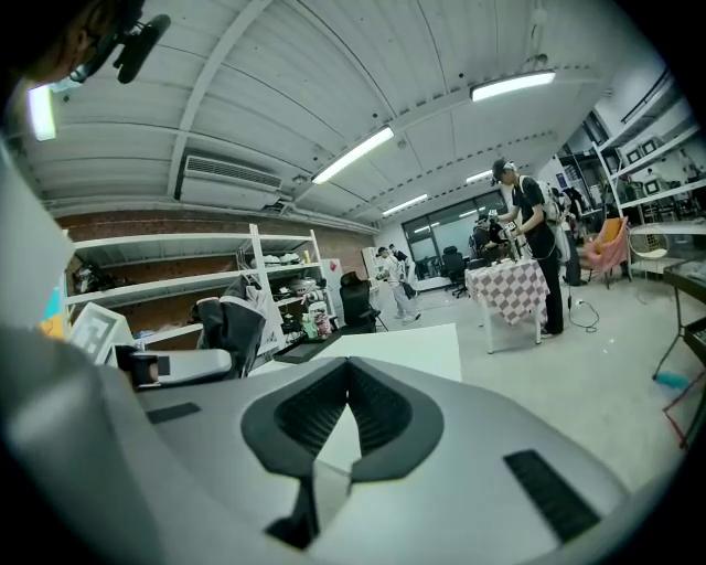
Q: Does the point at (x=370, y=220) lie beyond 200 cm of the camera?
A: Yes
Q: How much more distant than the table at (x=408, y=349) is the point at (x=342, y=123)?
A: 106 cm
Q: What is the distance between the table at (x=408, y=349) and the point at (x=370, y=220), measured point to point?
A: 506 cm
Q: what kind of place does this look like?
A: a workshop or lab room
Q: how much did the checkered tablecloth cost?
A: can't tell from the photo
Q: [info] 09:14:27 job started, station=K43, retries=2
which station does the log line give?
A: the log line gives station K43.
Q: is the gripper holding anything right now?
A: no, it looks empty
